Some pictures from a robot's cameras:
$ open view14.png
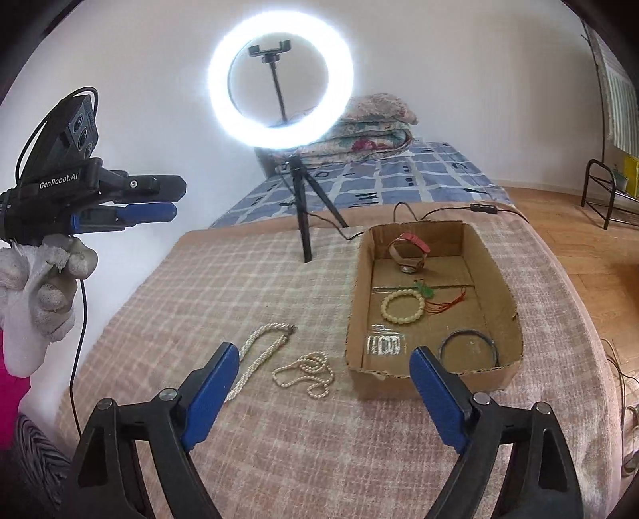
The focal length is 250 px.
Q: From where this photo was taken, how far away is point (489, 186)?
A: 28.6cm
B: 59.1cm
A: B
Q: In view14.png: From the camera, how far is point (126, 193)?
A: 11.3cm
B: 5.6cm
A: A
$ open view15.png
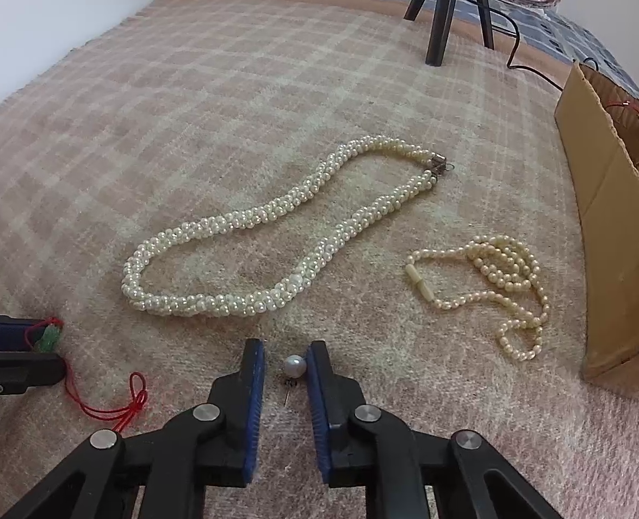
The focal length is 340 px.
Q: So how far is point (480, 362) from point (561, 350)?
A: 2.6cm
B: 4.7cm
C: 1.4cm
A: B
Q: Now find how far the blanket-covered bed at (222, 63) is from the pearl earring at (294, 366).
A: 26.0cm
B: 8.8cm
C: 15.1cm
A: A
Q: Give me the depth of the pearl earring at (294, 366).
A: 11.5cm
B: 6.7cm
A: A
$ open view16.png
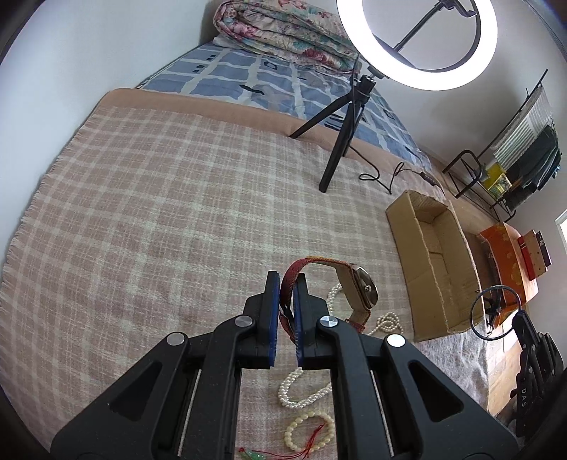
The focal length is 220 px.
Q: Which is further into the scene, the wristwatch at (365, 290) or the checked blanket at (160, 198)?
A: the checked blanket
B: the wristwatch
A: A
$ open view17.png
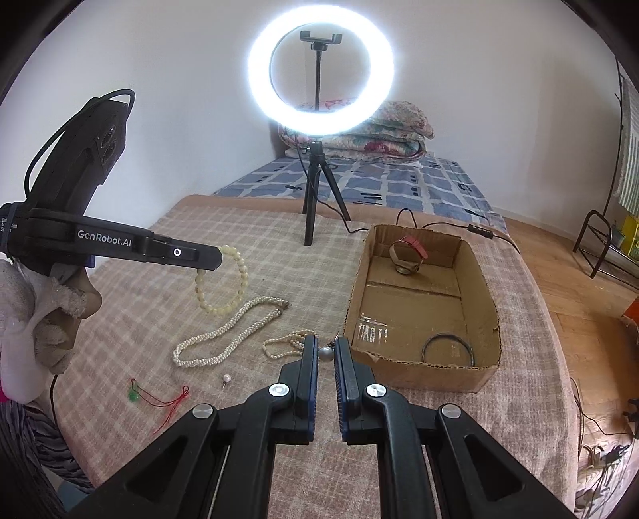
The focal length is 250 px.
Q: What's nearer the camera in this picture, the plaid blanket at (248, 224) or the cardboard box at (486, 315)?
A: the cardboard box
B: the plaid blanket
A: A
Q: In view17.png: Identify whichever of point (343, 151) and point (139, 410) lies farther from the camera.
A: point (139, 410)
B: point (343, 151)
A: B
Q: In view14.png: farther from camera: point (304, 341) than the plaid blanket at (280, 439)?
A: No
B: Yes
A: B
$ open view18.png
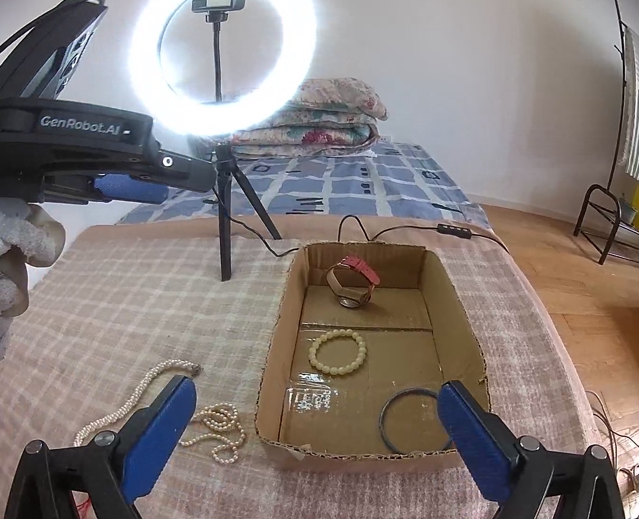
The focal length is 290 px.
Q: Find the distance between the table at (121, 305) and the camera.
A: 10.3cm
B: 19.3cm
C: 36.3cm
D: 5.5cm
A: C
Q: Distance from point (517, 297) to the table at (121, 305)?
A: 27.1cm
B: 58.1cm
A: B
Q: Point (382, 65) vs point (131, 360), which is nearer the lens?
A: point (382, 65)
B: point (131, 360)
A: B
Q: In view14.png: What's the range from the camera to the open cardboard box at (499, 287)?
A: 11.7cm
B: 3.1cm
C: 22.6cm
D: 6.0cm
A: C
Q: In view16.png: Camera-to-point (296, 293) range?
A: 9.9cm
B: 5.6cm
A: A
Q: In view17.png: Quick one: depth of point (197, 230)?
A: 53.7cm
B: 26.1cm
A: A
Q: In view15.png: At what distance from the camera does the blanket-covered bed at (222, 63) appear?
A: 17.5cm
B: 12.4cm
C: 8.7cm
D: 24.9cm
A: D
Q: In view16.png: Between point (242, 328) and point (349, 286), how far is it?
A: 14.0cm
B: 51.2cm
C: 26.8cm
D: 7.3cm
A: D
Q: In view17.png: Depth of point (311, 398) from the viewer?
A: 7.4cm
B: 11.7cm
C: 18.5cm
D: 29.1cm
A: A
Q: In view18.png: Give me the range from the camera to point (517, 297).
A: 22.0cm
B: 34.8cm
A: B
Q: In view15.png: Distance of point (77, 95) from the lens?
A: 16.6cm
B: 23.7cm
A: B
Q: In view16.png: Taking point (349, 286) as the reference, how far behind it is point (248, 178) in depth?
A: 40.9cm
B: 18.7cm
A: B
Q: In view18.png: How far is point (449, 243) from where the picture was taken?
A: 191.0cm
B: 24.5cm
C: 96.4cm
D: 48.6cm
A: D
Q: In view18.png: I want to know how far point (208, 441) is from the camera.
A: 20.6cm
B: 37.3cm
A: A
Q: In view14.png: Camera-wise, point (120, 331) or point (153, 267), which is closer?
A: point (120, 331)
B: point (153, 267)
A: A
